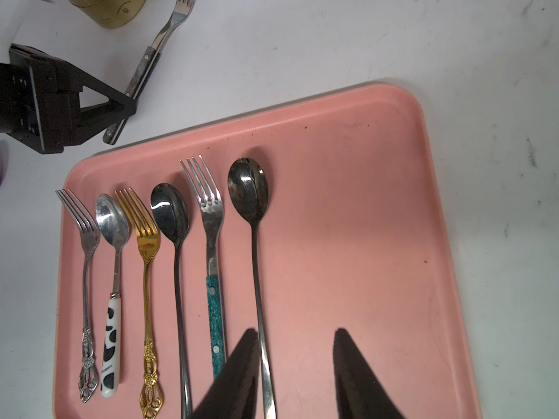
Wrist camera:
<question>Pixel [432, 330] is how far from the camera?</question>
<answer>169 mm.</answer>
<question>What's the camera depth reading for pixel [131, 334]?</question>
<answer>249 mm.</answer>
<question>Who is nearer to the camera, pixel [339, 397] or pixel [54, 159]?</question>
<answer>Pixel [339, 397].</answer>
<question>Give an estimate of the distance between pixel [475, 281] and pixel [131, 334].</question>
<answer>313 mm.</answer>
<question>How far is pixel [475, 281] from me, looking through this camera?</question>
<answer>165 mm.</answer>
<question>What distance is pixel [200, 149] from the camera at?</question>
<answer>250 mm.</answer>
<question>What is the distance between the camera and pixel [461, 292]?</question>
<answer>167 mm.</answer>
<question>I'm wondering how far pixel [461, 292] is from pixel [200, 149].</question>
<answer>260 mm.</answer>
